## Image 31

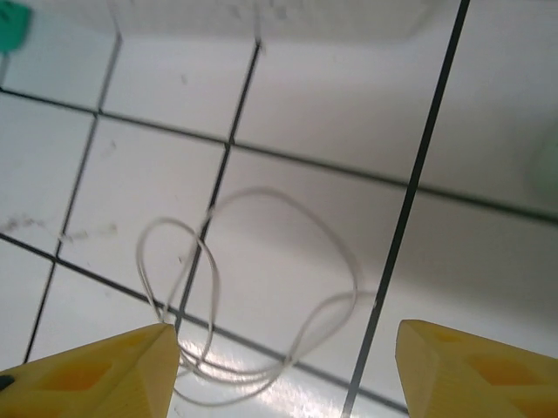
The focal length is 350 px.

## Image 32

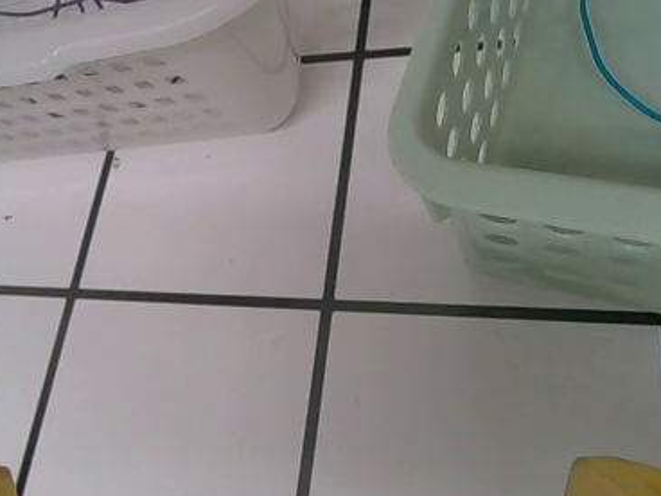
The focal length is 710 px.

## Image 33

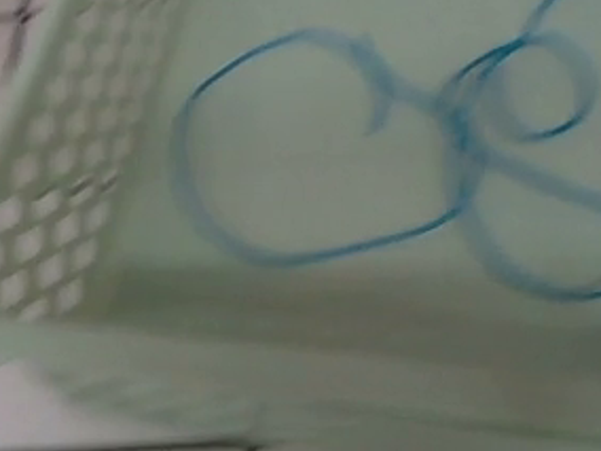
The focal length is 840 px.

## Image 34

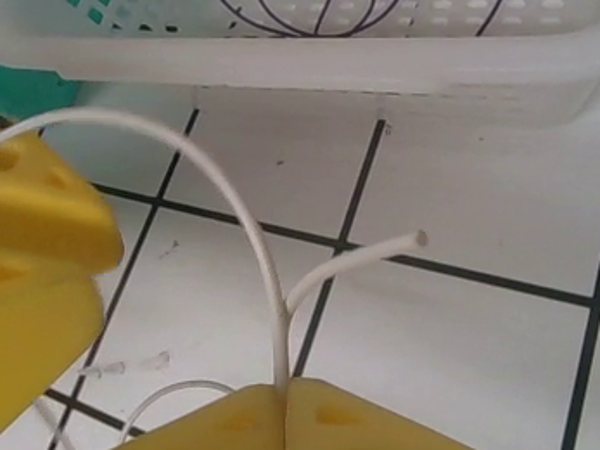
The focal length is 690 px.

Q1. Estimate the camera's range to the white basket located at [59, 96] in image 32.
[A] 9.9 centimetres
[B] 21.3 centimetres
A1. B

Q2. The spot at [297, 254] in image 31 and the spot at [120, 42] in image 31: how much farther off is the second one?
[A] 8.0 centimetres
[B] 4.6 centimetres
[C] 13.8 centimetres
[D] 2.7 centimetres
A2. B

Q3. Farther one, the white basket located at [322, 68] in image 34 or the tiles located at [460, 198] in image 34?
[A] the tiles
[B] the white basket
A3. A

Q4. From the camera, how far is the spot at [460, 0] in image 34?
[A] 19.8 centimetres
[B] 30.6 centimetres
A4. B

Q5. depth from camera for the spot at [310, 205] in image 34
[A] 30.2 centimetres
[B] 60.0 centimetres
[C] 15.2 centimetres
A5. A

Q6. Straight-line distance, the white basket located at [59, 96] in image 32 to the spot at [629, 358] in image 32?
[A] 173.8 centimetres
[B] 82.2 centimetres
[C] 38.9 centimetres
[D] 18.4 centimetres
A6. D

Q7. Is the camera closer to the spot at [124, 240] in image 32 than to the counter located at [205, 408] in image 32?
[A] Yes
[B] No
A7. B

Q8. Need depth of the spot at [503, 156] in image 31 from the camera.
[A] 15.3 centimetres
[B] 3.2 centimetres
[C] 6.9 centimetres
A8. A

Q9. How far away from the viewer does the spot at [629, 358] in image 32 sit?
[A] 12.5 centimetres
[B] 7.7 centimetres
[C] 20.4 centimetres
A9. C

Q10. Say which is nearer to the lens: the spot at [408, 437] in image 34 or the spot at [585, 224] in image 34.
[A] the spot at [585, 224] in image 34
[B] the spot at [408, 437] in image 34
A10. B

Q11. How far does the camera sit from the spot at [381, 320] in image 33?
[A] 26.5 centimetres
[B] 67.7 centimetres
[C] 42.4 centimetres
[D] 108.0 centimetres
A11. A

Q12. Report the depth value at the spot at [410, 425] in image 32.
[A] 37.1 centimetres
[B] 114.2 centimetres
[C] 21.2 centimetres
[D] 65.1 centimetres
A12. C

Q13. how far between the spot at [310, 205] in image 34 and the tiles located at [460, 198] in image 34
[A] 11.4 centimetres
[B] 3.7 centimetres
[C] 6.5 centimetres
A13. C

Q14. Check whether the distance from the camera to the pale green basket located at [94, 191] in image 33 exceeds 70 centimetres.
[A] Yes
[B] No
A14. B

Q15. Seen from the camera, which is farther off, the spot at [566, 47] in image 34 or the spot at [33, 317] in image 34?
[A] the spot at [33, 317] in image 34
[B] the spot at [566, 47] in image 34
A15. B

